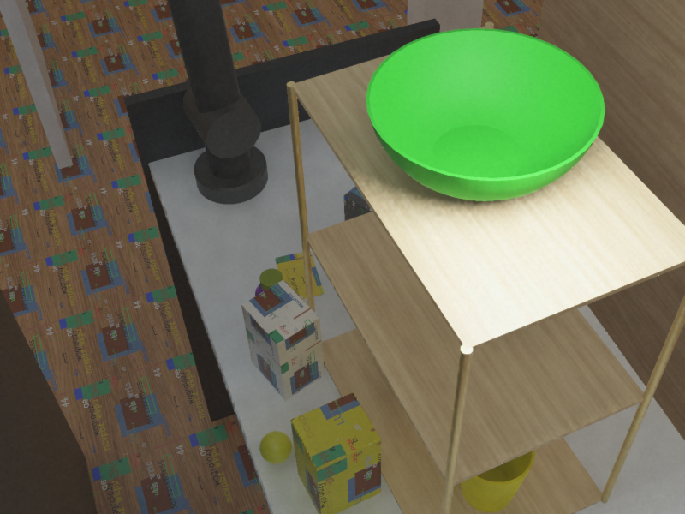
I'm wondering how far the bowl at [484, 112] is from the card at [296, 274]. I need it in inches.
The distance of the card at [296, 274] from the bowl at [484, 112] is about 20.9 in.
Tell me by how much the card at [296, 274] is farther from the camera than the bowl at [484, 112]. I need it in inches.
The additional distance from the camera to the card at [296, 274], beyond the bowl at [484, 112], is 18.4 in.
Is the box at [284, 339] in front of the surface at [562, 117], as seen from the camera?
no
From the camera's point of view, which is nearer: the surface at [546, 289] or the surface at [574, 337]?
Looking at the surface at [546, 289] and the surface at [574, 337], what sits nearer the lens is the surface at [546, 289].
